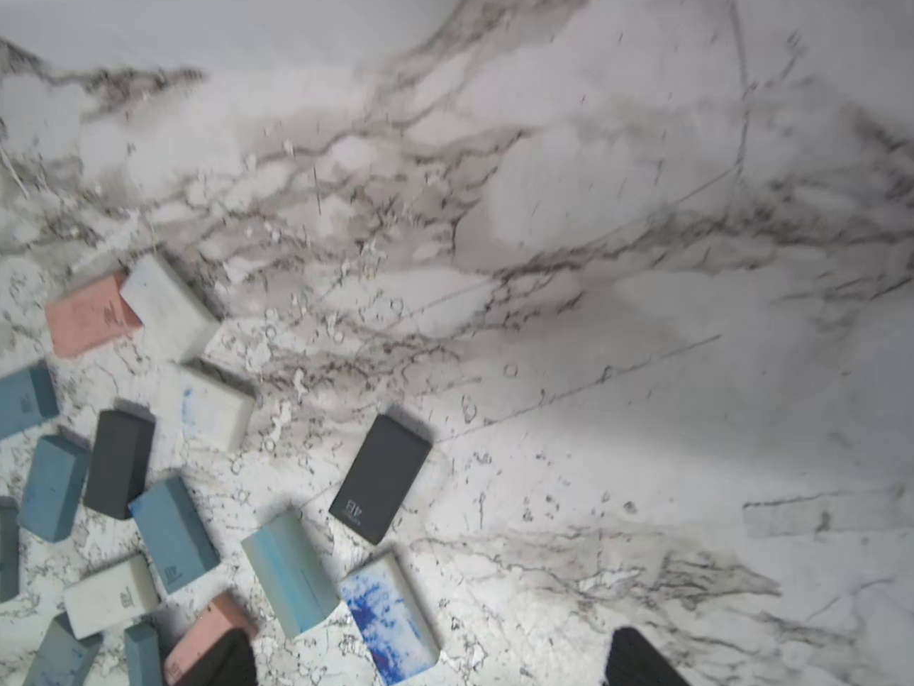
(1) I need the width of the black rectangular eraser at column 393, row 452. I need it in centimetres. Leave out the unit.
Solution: 2.5
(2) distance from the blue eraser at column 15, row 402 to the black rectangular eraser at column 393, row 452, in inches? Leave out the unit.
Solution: 7.8
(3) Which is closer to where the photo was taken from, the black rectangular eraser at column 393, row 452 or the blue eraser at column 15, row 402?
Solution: black rectangular eraser
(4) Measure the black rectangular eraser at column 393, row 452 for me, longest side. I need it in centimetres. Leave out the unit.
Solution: 4.5
